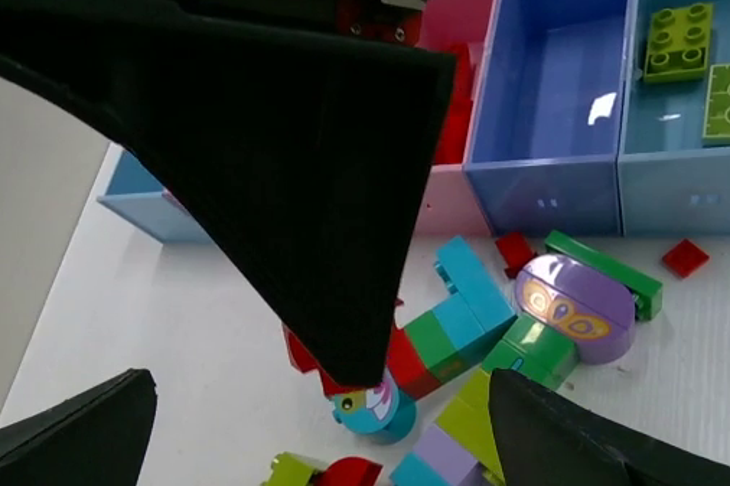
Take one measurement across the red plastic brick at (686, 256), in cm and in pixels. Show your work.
Physical size ≈ 1.8 cm
Edges: (672, 271), (697, 246)
Size in pixels = sqrt((697 - 672)^2 + (271 - 246)^2) = 35 px
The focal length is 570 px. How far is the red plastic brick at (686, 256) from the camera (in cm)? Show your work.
Distance = focal length * physical size / size in pixels = 570 * 1.8 / 35 = 29.3 cm
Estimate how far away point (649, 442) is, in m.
0.093
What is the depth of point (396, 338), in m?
0.330
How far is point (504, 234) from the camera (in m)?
0.354
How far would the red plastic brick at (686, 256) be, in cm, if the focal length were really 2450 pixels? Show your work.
Distance = focal length * physical size / size in pixels = 2450 * 1.8 / 35 = 126.0 cm
